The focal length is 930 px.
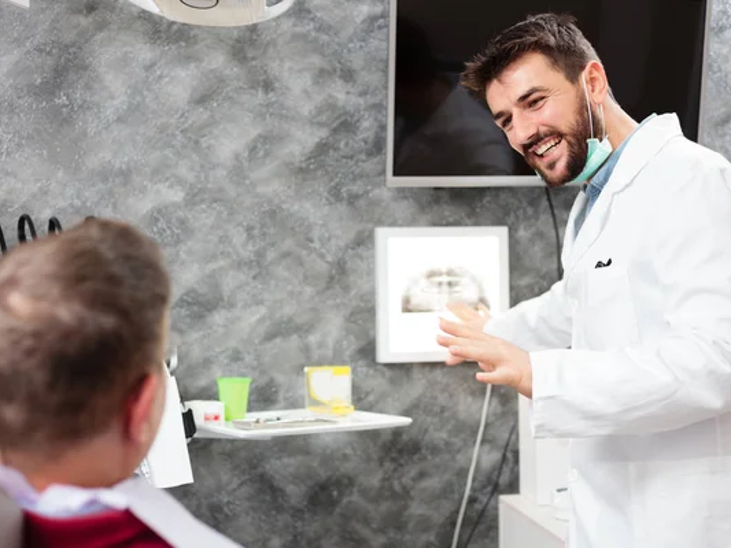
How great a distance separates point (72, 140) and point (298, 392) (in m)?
0.96

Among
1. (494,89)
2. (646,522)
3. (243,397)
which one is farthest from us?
(243,397)

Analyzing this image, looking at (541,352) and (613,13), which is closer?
(541,352)

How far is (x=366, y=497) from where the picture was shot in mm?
2785

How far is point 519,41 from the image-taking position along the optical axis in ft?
6.56

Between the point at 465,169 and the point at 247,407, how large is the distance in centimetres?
95

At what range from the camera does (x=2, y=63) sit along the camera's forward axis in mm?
2533

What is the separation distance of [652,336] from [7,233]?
1.73m

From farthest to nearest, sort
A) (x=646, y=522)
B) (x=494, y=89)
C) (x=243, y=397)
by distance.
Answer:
1. (x=243, y=397)
2. (x=494, y=89)
3. (x=646, y=522)

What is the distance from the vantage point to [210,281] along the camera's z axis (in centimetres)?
267

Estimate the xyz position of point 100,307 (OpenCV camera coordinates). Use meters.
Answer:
(-0.22, 0.03, 0.79)

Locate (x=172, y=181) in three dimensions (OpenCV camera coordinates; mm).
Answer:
(-549, -263, 2647)

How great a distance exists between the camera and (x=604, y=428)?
1.63 m

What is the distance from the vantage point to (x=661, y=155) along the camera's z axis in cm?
178

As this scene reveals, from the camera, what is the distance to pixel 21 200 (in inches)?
100

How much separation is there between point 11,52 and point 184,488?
1.30 meters

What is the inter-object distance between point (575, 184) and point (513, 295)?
392mm

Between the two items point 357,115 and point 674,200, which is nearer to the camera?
point 674,200

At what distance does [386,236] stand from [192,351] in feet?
2.15

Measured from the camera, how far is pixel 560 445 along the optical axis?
2.56 m

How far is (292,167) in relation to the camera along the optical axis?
272 centimetres

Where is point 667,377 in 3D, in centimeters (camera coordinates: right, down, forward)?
(50, 17, 156)

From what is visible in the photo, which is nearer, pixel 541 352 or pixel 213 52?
pixel 541 352
